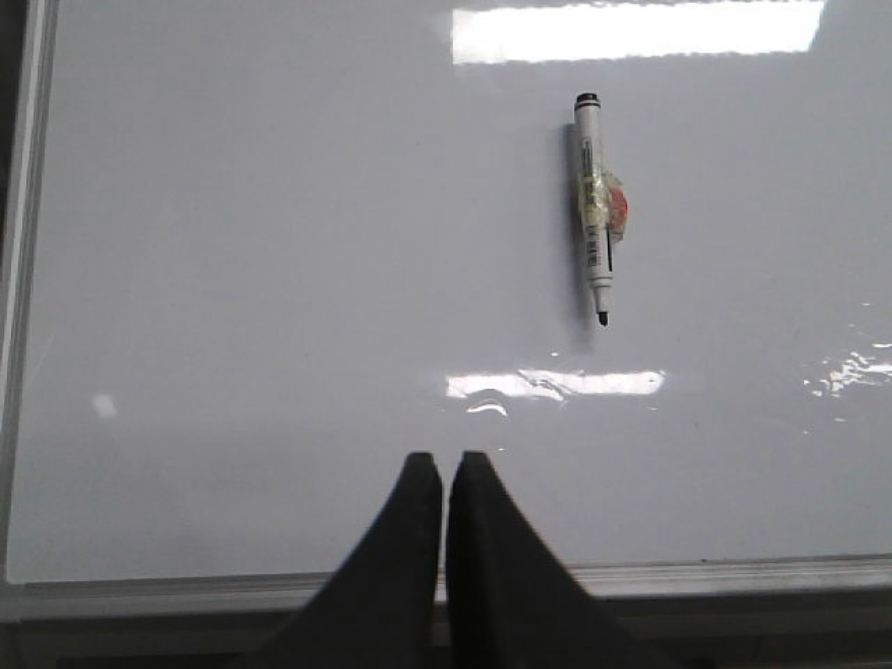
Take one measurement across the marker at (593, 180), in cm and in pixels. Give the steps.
Actual span ≈ 13.6 cm
Opposite edges: (589, 94), (600, 322)
Apparent span = sqrt((600 - 589)^2 + (322 - 94)^2) = 228 px
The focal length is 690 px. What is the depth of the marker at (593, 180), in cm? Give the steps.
Distance = focal length * actual span / apparent span = 690 * 13.6 / 228 = 41.2 cm
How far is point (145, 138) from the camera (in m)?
0.41
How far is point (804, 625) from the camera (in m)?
0.43
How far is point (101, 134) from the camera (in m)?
0.41
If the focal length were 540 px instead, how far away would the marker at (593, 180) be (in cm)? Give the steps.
Distance = focal length * actual span / apparent span = 540 * 13.6 / 228 = 32.2 cm
